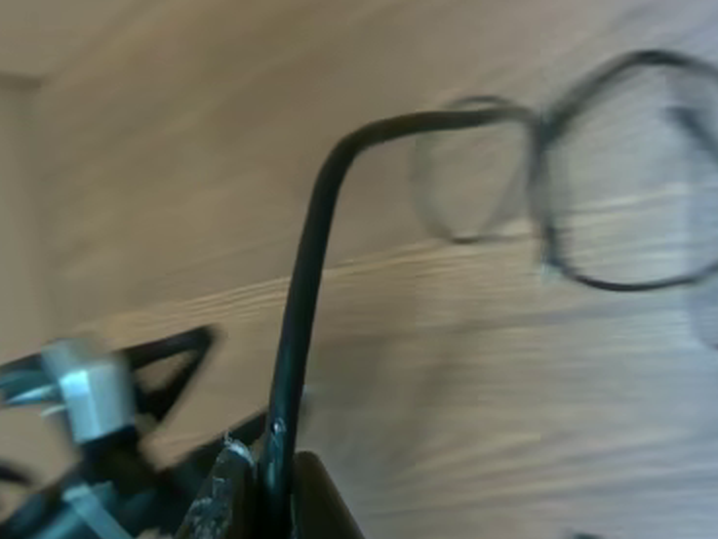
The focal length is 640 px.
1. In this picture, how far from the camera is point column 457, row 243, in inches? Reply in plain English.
The distance from the camera to point column 457, row 243 is 21.2 in.
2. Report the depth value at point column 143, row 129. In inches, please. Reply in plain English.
The range from the camera to point column 143, row 129 is 30.7 in.
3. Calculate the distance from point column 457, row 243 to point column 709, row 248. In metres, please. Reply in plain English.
The straight-line distance between point column 457, row 243 and point column 709, row 248 is 0.178 m.
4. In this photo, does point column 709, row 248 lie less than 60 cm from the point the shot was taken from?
Yes.
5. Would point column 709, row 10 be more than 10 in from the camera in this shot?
Yes.
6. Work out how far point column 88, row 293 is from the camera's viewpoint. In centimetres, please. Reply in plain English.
From the lens, point column 88, row 293 is about 88.7 cm away.
